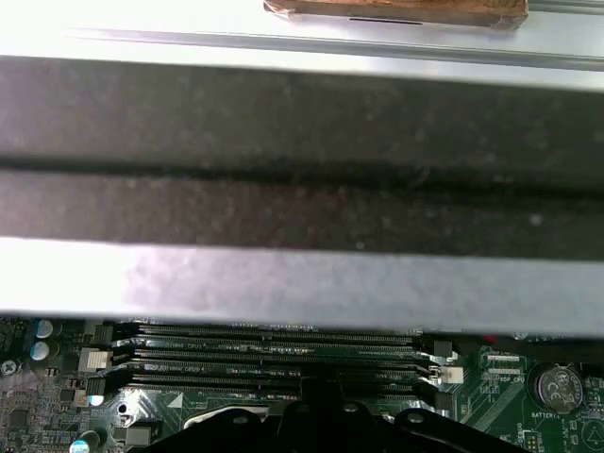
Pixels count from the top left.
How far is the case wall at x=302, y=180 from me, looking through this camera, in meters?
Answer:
~0.027 meters
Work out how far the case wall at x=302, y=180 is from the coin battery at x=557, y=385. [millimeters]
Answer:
~192 millimeters
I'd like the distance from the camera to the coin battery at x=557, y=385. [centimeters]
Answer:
~16.4 centimeters
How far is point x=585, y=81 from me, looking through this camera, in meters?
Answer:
~0.225 meters
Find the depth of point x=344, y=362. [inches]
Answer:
~6.5 inches
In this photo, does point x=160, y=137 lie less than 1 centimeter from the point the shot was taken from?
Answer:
nope
